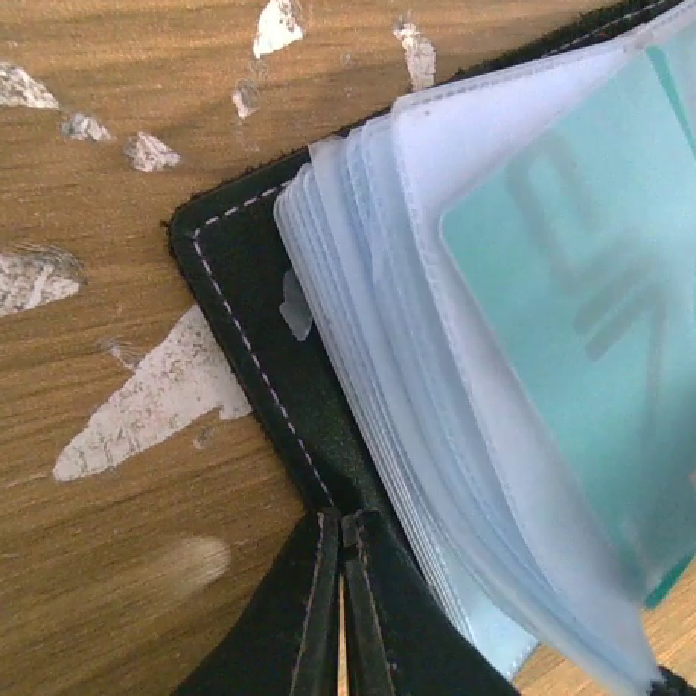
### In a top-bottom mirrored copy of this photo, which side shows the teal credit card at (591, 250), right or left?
right

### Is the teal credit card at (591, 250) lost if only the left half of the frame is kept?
yes

